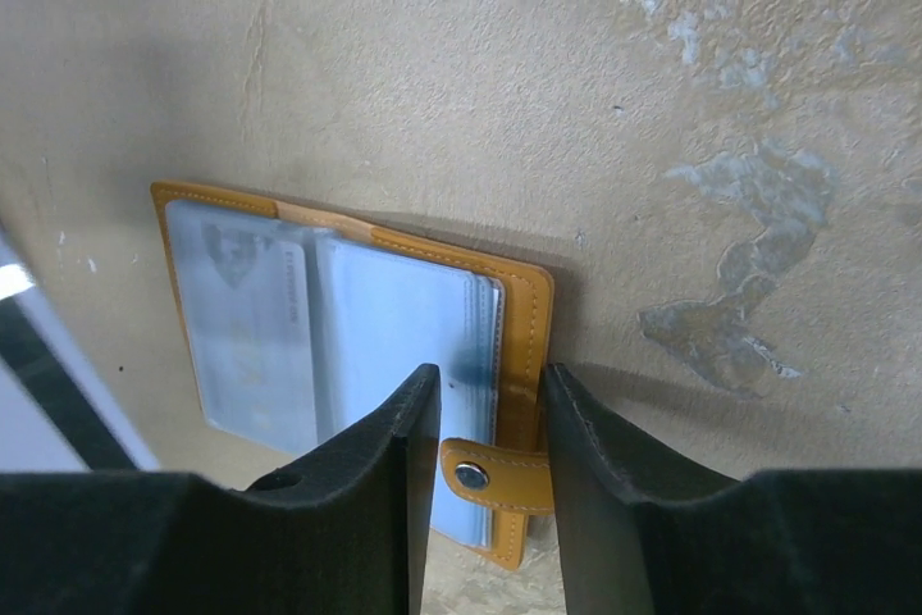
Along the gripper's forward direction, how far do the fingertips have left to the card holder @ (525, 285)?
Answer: 0.5 in
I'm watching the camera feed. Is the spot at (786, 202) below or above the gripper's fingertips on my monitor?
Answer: above
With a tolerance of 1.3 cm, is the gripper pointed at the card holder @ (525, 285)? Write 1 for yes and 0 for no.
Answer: 0
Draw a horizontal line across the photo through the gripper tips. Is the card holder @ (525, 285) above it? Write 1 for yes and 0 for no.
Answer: 1
